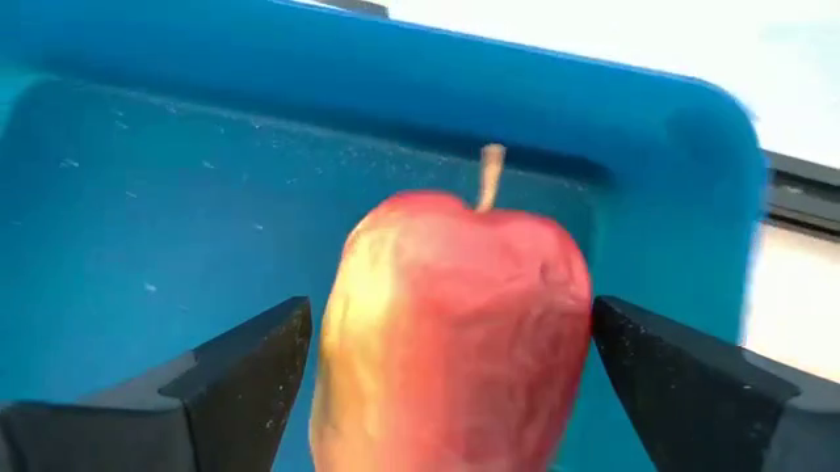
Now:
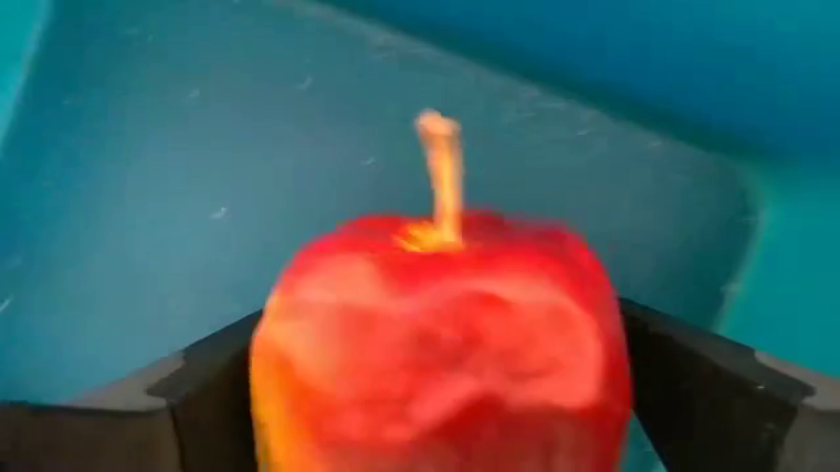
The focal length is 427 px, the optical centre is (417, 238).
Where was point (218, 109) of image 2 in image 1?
[180, 197]
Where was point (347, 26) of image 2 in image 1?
[283, 124]
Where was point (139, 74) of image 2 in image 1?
[110, 174]
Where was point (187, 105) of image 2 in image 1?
[153, 196]
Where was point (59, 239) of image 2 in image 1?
[39, 321]
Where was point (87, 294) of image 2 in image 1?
[66, 367]
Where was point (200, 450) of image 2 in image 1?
on the gripper
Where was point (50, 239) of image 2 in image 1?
[31, 322]
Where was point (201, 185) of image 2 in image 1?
[168, 261]
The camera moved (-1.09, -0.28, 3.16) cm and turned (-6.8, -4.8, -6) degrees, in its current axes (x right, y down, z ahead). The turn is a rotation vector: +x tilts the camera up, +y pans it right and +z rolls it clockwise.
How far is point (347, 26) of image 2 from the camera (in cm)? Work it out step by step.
Same point in image 1: (283, 124)
Lens distortion: small
With the camera's turn undone = (283, 124) rotated by (6.8, 4.8, 6) degrees = (332, 59)
Parallax in y = 59 − 26 = 33 px
Pixels from centre = 59 − 238 = -179 px
Depth = (focal length × move down − pixels from centre × move ahead) ÷ parallax = (427 × (-0.28) − (-179) × 3.16) ÷ 33 = (-119.56 − (-565.64)) ÷ 33 = 446.08 ÷ 33 = 13.5 cm
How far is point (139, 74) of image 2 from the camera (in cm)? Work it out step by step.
Same point in image 1: (110, 174)
Lens distortion: small
With the camera's turn undone = (110, 174) rotated by (6.8, 4.8, 6) degrees = (164, 97)
Parallax in x = 164 − 139 = 25 px
Pixels from centre = 164 − 417 = -253 px
Depth = (focal length × move right − pixels from centre × move ahead) ÷ parallax = (427 × (-1.09) − (-253) × 3.16) ÷ 25 = (-465.43 − (-799.48)) ÷ 25 = 334.05 ÷ 25 = 13.4 cm
